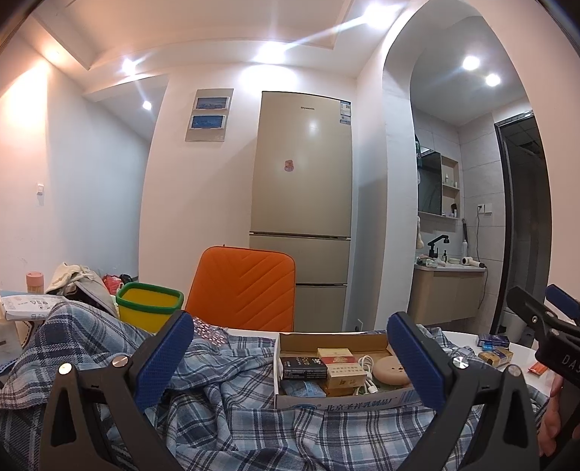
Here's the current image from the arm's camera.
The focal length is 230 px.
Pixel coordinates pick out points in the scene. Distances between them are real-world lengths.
Straight-line distance, point column 133, row 177 to point column 192, row 253: 2.33m.
The straight-line distance between point column 201, row 352 and point column 227, row 63 is 2.19m.
Point column 441, row 345 is at a depth of 0.40m.
Point column 133, row 177 and point column 227, row 63 differ in depth, and the closer of them is point column 227, row 63.
Looking at point column 119, row 161 and point column 192, row 253, the camera sits closer to point column 192, row 253.
The distance separating point column 126, row 241 and point column 119, row 161 is roughly 1.18m.
The picture puts point column 201, row 352 at a depth of 0.31m.
